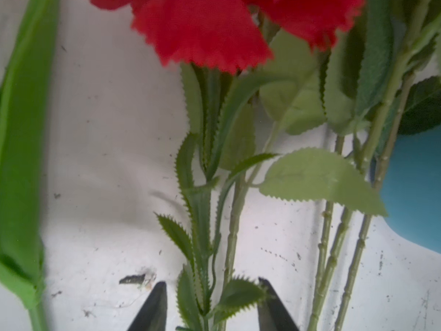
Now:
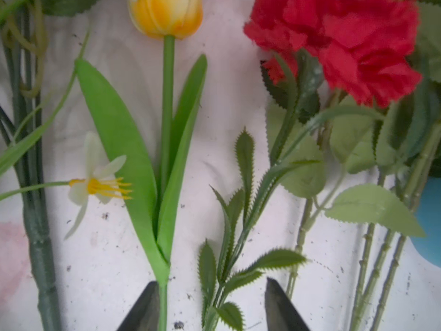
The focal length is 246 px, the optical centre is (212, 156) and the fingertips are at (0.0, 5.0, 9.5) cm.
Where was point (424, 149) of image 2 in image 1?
[387, 92]
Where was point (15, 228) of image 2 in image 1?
out of view
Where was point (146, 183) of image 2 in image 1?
out of view
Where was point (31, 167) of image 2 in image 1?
out of view
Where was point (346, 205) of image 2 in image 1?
[288, 178]
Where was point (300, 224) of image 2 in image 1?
[231, 207]
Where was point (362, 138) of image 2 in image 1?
[305, 85]
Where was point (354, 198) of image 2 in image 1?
[297, 169]
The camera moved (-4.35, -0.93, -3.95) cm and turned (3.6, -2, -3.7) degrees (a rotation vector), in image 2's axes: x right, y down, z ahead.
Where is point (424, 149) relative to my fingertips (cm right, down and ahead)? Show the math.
Match in image 1: (387, 92)
Lens distortion: small, but non-square pixels can throw off triangulation
Estimated depth ~ 13.7 cm
Right of the camera = (x - centre x) * depth / focal length = (424 - 212) * 13.7 / 246 = 11.8 cm
Down from the camera = (y - centre y) * depth / focal length = (149 - 156) * 13.7 / 246 = -0.4 cm
Offset = (right, down, depth) - fingertips = (11.8, -0.4, 13.7) - (0.0, 5.0, 9.5) = (11.8, -5.4, 4.2) cm
If I closed now, would that point be between the fingertips? no
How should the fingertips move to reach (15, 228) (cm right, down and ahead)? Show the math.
Match in image 1: out of view, so can't triangulate
Estimated depth ~ 11.6 cm
Right of the camera ~ -9.3 cm
Down from the camera ~ 3.2 cm
Offset = (right, down, depth) - fingertips = (-9.3, 3.2, 11.6) - (0.0, 5.0, 9.5) = (-9.3, -1.8, 2.1) cm
If I closed now, would that point be between the fingertips? no
